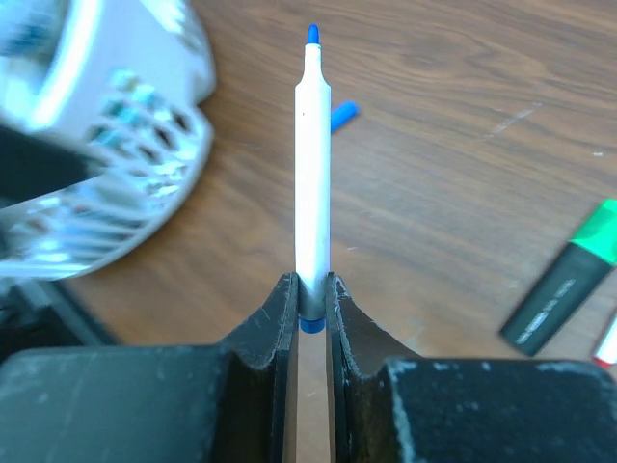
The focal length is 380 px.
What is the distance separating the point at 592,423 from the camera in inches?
1.20

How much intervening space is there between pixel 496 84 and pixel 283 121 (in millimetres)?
179

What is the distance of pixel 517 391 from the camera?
1.26 inches

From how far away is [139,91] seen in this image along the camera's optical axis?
0.950 feet

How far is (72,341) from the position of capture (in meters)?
0.41

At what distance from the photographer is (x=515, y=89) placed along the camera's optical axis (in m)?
0.27

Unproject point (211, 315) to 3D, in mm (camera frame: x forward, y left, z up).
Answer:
(345, 95, -71)

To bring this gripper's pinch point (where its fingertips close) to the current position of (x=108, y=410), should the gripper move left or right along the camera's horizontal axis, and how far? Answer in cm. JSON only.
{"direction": "left", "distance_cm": 1.6}

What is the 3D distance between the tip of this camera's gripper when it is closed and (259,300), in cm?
18.7

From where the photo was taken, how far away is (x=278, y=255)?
1.074 feet

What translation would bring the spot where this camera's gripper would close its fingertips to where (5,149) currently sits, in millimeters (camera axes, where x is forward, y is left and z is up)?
(11, 132, 55)

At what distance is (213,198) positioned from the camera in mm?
369

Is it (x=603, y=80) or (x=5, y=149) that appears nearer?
(x=5, y=149)

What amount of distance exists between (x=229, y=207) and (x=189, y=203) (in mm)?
52

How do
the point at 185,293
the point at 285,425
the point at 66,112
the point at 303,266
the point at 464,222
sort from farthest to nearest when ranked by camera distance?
the point at 185,293, the point at 464,222, the point at 66,112, the point at 303,266, the point at 285,425

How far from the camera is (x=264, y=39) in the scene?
0.38 metres

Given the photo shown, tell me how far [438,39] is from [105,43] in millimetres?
245

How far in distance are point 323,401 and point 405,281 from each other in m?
0.11

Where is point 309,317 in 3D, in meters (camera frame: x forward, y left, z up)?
(0.140, 0.002, -0.030)

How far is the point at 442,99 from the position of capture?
29.3cm

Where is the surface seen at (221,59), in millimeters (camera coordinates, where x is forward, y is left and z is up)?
(401, 101, 189)

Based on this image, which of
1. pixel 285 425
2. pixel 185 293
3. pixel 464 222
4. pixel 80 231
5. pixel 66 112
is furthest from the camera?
pixel 185 293

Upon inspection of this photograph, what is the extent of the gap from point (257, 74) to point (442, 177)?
0.703ft

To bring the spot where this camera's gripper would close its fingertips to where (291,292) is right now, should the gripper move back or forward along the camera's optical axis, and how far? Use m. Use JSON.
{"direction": "back", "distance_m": 0.030}

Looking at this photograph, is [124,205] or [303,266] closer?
[303,266]

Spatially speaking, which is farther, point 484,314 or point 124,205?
point 124,205

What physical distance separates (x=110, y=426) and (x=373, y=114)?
0.31m
